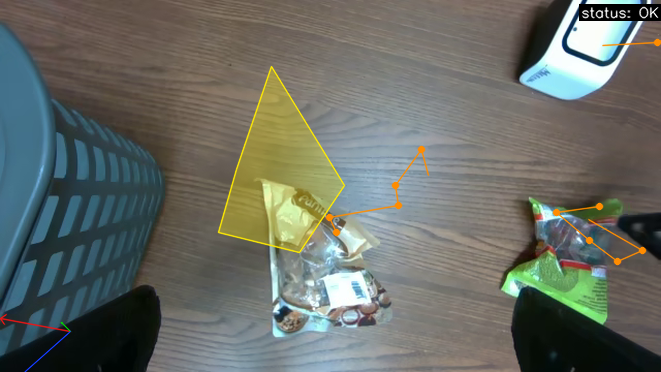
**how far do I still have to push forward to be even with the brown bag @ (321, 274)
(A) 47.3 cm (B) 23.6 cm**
B

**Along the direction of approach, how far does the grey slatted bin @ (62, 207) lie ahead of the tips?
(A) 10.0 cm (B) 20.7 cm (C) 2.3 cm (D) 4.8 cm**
A

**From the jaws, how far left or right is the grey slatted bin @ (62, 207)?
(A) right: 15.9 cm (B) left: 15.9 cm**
B

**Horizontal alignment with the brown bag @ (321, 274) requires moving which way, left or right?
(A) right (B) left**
B

